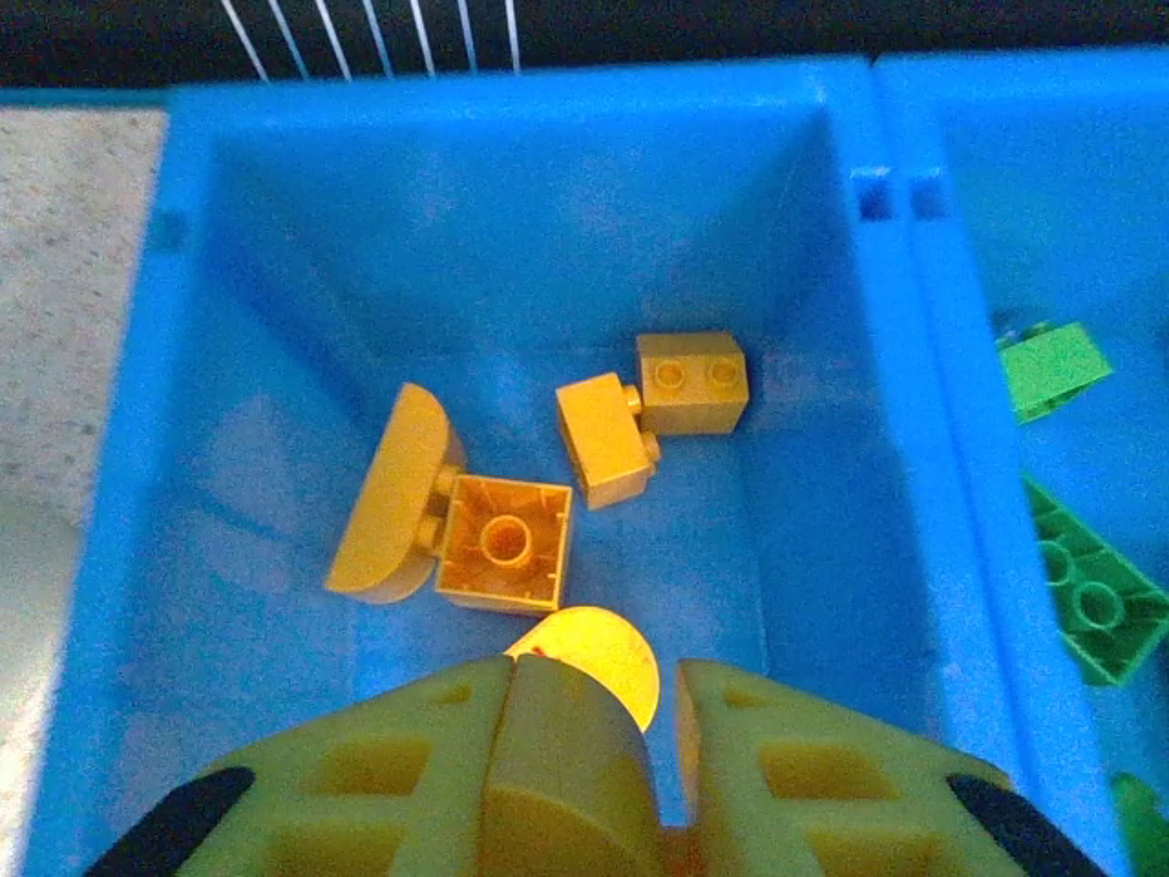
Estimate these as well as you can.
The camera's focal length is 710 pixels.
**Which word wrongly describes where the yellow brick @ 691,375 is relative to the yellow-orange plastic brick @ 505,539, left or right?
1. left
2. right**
1. left

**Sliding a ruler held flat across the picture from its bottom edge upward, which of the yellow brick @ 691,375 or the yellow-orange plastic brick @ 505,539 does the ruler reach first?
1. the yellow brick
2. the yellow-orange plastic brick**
2. the yellow-orange plastic brick

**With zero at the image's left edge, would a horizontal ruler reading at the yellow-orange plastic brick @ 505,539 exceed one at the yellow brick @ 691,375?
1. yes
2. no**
2. no

